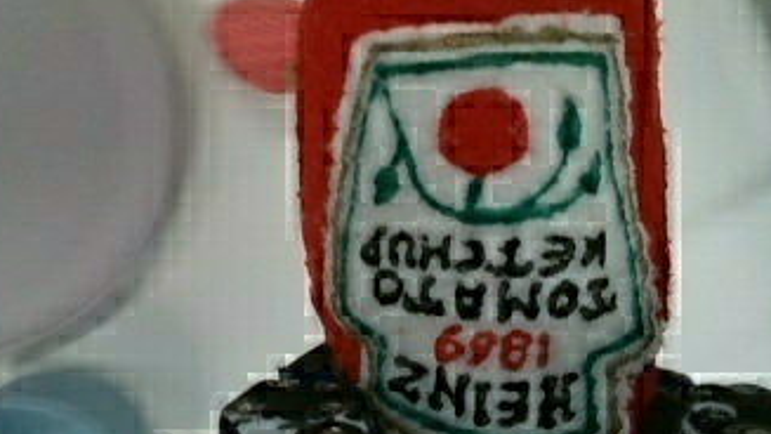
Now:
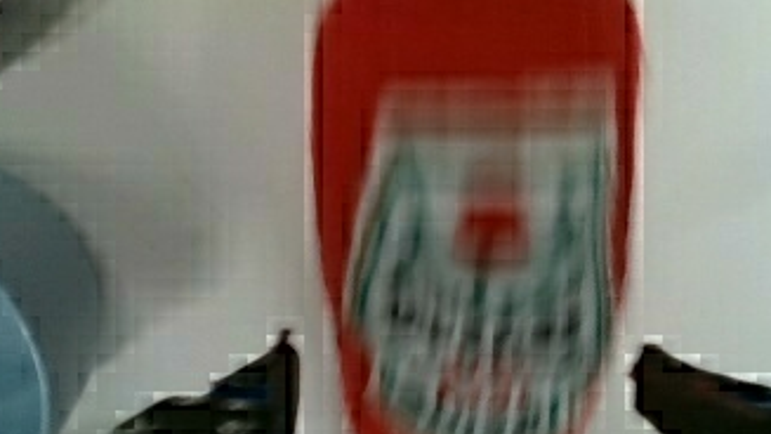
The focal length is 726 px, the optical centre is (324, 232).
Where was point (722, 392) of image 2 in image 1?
on the gripper
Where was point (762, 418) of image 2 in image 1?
on the gripper
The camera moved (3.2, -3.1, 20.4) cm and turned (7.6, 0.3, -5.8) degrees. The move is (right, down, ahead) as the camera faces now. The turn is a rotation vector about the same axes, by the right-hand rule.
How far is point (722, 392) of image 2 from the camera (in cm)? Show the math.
In image 1: it moves with the camera, so can't triangulate
Depth ~ 13.7 cm
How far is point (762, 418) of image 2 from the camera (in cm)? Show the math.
In image 1: it moves with the camera, so can't triangulate
Depth ~ 12.3 cm
